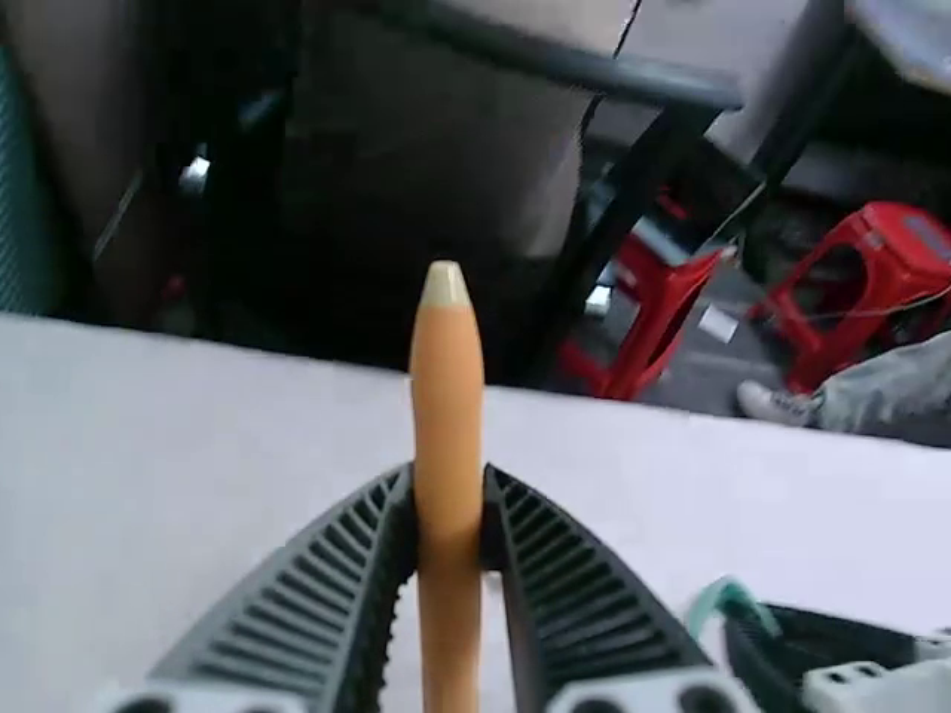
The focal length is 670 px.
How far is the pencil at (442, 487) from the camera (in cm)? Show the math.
True size ≈ 1.2 cm
Opposite edges: (413, 487), (482, 487)
Size in the image = 482 - 413 = 69 px
Depth = focal length * true size / size in the image = 670 * 1.2 / 69 = 11.7 cm
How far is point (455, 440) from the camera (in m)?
0.119
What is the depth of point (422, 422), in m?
0.119
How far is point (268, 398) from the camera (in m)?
0.459
